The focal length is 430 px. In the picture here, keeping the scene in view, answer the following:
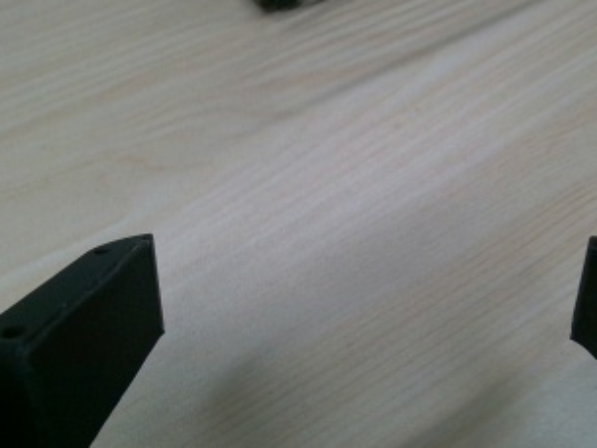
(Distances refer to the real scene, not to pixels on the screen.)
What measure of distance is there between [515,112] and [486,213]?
1.74 inches

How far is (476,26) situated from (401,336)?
132mm

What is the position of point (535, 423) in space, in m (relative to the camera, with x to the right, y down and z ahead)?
(0.060, 0.050, 0.102)

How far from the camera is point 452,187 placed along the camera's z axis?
0.136 m

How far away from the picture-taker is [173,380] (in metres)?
0.117

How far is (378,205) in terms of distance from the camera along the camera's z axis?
0.445 ft

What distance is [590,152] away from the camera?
137 millimetres

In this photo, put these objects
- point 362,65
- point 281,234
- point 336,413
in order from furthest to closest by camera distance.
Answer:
1. point 362,65
2. point 281,234
3. point 336,413

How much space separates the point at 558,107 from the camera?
147mm

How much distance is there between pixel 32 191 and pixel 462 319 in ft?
0.482

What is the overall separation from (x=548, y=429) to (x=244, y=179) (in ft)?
0.371

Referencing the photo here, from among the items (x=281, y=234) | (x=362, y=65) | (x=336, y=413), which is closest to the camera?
(x=336, y=413)

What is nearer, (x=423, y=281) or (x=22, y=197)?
(x=423, y=281)

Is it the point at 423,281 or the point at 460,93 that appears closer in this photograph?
the point at 423,281

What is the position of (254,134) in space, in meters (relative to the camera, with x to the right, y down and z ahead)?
(-0.016, -0.032, 0.154)

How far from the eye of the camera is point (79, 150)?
6.26 inches

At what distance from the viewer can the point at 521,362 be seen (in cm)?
10.9

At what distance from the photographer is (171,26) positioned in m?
0.186

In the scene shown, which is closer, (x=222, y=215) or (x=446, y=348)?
(x=446, y=348)

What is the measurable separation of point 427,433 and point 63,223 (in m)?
0.128

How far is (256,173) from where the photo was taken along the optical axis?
14.6 centimetres

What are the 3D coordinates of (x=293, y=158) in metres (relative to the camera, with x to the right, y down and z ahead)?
(-0.001, -0.023, 0.147)

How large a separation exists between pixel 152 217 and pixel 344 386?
8.1cm
